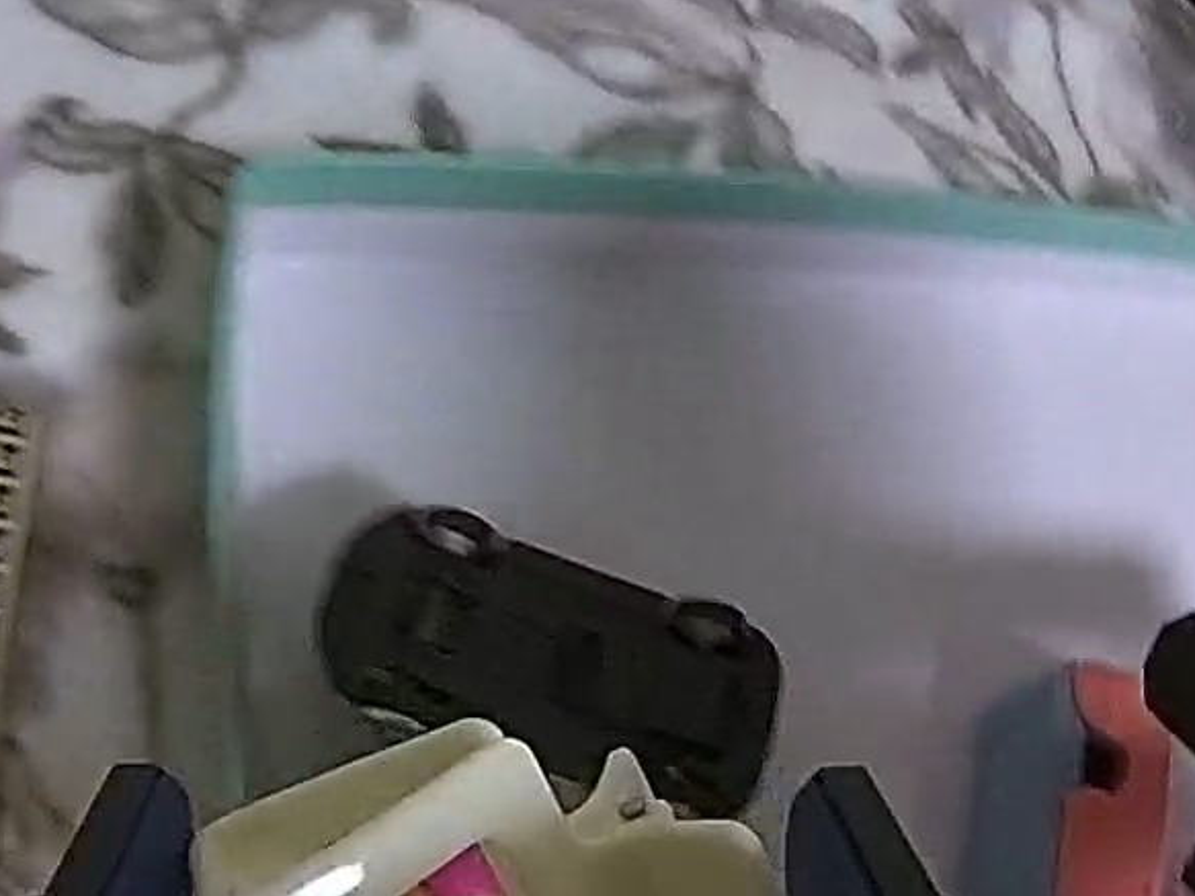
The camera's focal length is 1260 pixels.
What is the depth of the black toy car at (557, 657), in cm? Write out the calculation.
Actual size ≈ 7.5 cm
Edge pixels: (322, 593), (775, 717)
Size in pixels = √((775 - 322)² + (717 - 593)²) = 470 px
Depth = focal length · actual size / size in pixels = 1260 · 7.5 / 470 = 20.1 cm
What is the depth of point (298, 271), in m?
0.236
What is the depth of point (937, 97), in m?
0.303
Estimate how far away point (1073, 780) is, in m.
0.213
